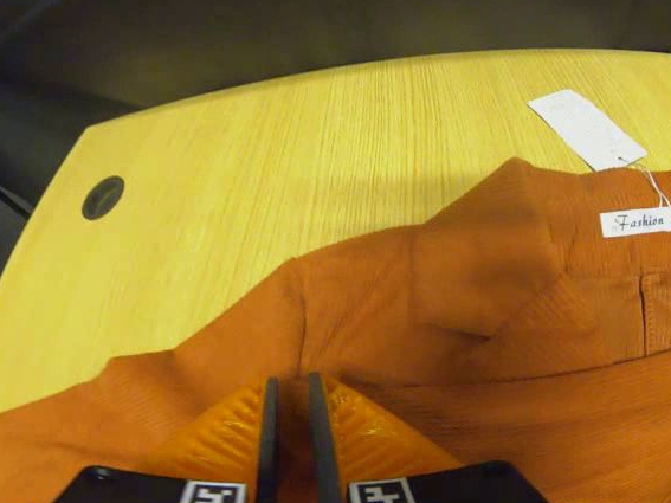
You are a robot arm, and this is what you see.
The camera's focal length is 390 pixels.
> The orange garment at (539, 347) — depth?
14.6 centimeters
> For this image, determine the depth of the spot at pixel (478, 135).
22.6 centimeters
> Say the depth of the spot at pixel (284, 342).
18.4 centimeters
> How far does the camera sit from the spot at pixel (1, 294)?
28.9 centimeters
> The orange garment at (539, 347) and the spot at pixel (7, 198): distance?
71.6 centimeters
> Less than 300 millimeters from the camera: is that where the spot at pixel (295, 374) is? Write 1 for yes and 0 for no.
1
